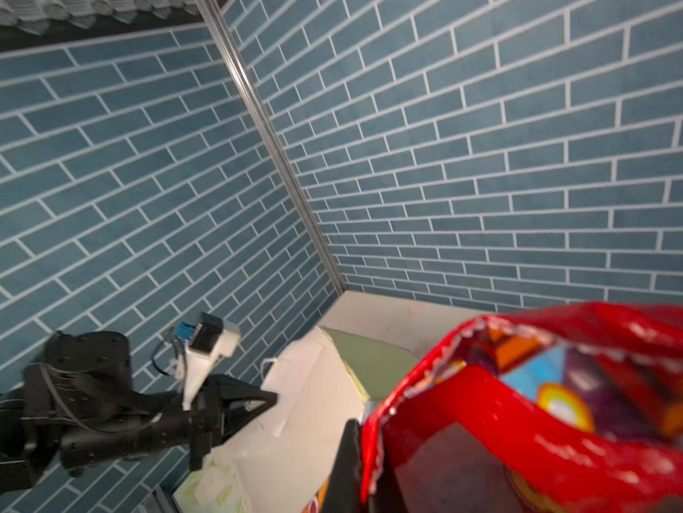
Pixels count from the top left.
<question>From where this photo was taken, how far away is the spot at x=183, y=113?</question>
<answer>Around 72.4 centimetres.</answer>
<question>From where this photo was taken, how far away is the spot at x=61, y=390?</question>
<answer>Around 27.2 centimetres.</answer>
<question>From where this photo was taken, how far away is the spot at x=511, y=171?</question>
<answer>Around 54.7 centimetres.</answer>
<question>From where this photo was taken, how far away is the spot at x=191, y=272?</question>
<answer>Around 75.5 centimetres.</answer>
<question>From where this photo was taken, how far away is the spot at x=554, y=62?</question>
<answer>Around 42.7 centimetres.</answer>
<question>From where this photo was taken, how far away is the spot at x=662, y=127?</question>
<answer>Around 38.9 centimetres.</answer>
